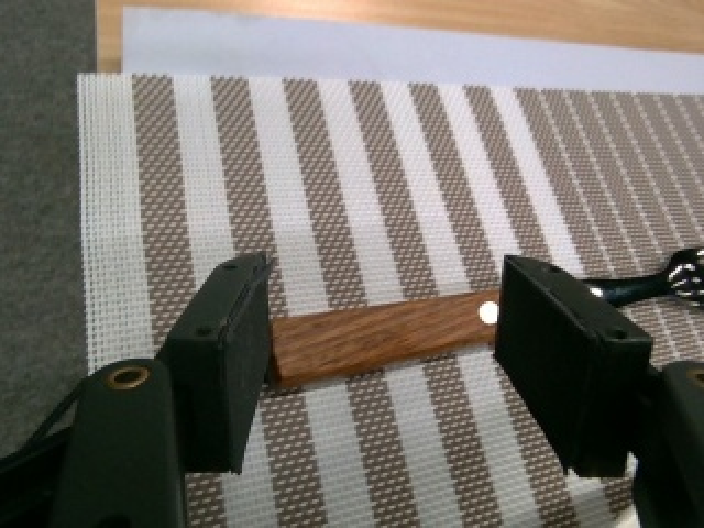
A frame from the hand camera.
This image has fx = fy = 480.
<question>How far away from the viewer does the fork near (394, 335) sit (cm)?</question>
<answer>about 12.4 centimeters</answer>
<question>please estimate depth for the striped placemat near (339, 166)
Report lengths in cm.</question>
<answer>about 15.1 centimeters</answer>
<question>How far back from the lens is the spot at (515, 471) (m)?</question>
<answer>about 0.130 meters</answer>
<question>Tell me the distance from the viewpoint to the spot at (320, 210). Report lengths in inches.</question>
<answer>about 5.6 inches</answer>
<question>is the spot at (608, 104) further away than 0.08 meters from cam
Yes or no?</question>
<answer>yes</answer>
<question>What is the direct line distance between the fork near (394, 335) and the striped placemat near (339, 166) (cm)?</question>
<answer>about 5.8 centimeters</answer>
